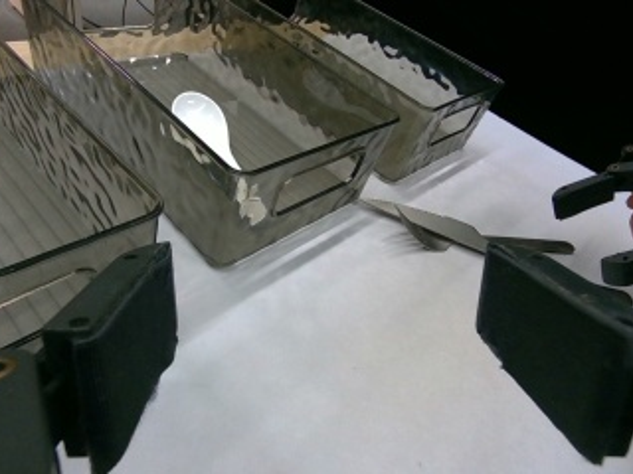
In this photo, does the point at (x=22, y=295) lie less than 0.21 meters from the point the shot was taken from? Answer: yes
How far is the point at (x=218, y=48) from where the picture was taken? Answer: approximately 0.406 meters
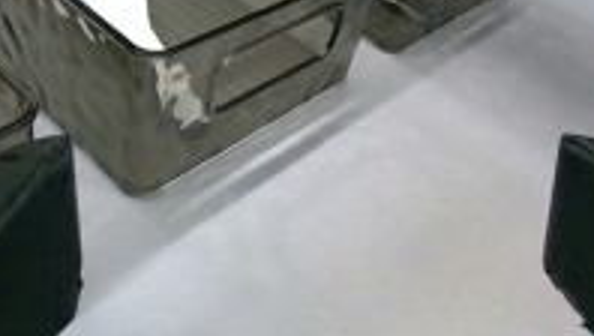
In this photo, does the point at (x=469, y=214) lie less than 0.5 meters from the point the shot was taken from? Answer: yes
How far is the point at (x=280, y=52) from where the picture was taken? Answer: approximately 0.362 meters
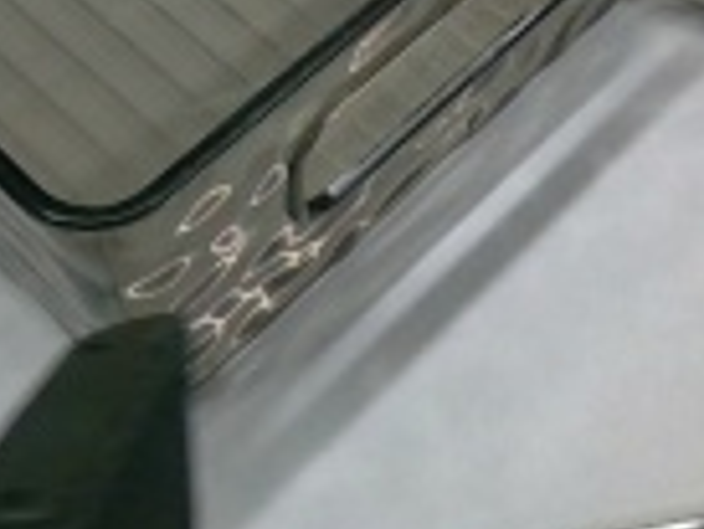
In this photo, does the point at (x=336, y=7) lie less than 0.4 meters from the point the shot was taken from? Answer: yes
How far is the point at (x=675, y=475) from where the picture was taken? Answer: approximately 0.201 meters
